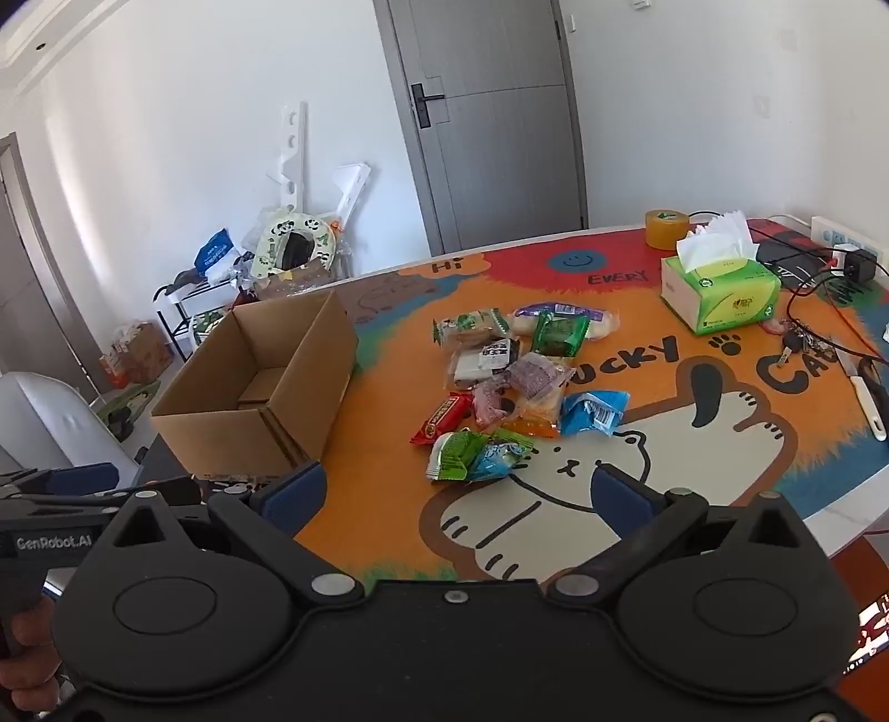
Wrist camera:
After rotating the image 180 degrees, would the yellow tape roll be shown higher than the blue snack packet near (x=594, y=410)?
no
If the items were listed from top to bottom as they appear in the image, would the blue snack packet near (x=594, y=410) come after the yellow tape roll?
yes
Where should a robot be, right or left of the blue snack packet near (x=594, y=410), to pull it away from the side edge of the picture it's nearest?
left
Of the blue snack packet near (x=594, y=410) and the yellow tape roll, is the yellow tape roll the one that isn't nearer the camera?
yes
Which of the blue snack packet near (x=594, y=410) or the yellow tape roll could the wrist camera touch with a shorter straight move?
the blue snack packet
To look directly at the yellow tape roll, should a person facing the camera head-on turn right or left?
left
